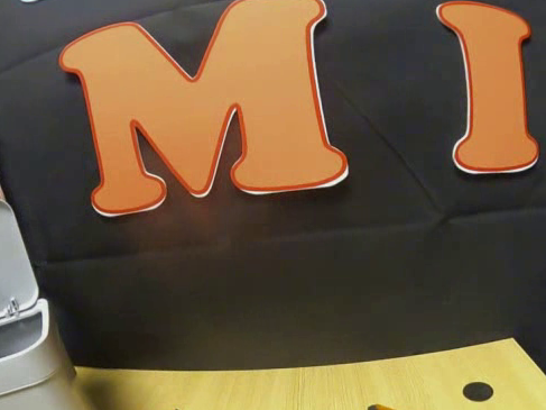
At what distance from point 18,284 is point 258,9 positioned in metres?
0.574

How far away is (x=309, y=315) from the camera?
0.575 m

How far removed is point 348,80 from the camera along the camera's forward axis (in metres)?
0.451

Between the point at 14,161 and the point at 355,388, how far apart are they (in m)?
0.765

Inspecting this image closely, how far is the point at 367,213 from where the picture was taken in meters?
0.511

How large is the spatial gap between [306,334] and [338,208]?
0.264m

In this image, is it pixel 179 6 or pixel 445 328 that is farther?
pixel 445 328

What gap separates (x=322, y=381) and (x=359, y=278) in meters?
0.251

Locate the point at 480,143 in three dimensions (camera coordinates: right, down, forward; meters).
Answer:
(0.302, -0.114, 0.464)

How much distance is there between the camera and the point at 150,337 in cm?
61.1

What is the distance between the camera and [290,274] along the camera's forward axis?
550 millimetres

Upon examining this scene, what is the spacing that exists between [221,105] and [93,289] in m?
0.425

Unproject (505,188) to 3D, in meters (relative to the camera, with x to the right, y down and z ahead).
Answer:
(0.360, -0.044, 0.481)

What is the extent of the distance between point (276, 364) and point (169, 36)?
25.80 inches

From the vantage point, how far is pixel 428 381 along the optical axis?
1.768ft

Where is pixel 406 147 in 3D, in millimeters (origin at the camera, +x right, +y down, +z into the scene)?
(185, -95, 477)

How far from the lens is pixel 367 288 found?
1.809 ft

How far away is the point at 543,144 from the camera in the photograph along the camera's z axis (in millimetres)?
452

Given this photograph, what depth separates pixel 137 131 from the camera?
48.2 cm
